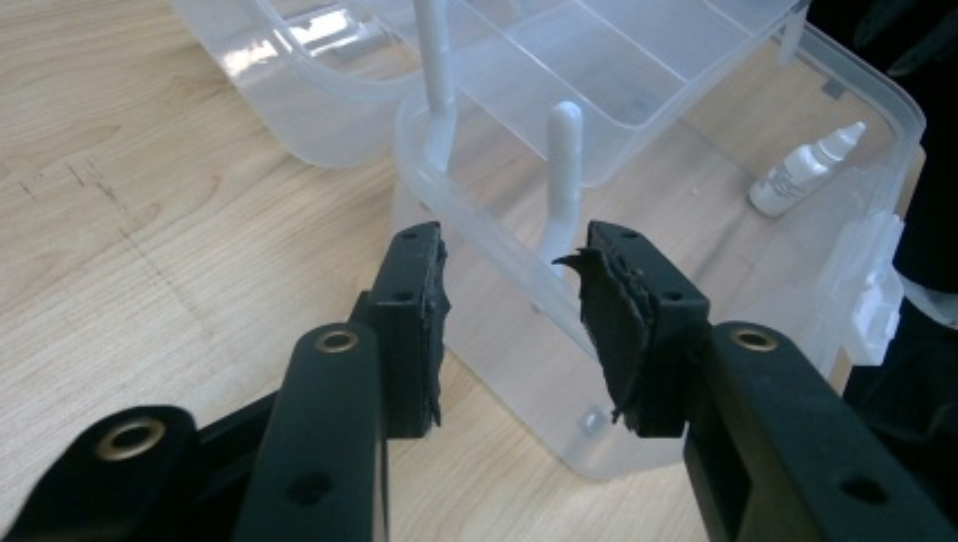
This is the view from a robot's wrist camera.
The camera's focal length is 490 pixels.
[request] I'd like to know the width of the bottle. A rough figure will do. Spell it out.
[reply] thirty millimetres
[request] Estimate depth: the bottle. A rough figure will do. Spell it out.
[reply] three hundred fifty millimetres
